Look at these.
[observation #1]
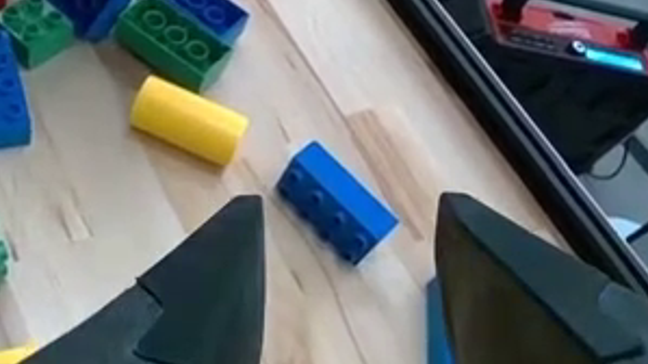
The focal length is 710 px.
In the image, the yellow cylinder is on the left.
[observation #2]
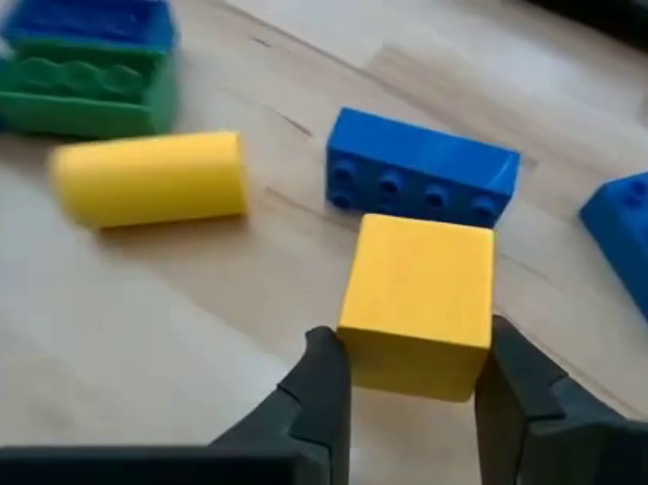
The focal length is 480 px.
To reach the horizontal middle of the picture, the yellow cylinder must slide right.
